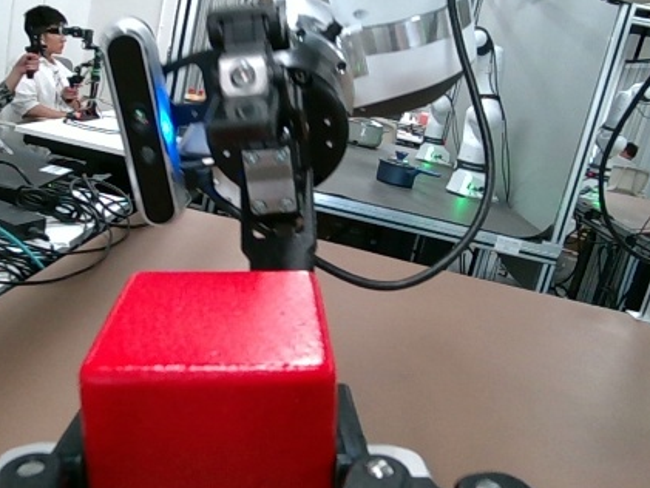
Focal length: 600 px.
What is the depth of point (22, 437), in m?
0.569
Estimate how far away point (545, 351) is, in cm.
105.6
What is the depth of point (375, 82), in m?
0.430
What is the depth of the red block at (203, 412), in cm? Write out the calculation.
Actual span ≈ 4.8 cm
Endpoints: (82, 412), (335, 412)
Span in pixels = 335 − 82 = 253 px
Depth = focal length × actual span / span in pixels = 600 × 4.8 / 253 = 11.4 cm
